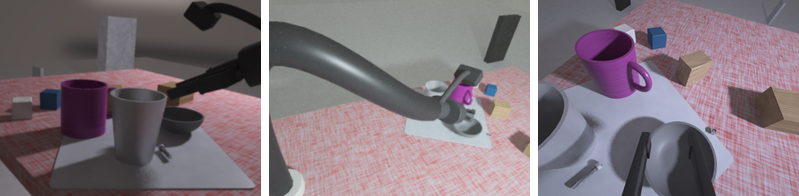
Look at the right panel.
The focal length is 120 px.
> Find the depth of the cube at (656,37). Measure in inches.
roughly 10.7 inches
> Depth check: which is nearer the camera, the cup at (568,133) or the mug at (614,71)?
the cup
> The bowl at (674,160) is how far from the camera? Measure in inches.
roughly 6.4 inches
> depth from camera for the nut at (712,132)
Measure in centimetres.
roughly 18.8 centimetres
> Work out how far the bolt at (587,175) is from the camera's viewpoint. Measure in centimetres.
roughly 14.1 centimetres
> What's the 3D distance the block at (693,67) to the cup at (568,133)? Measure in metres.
roughly 0.181 metres
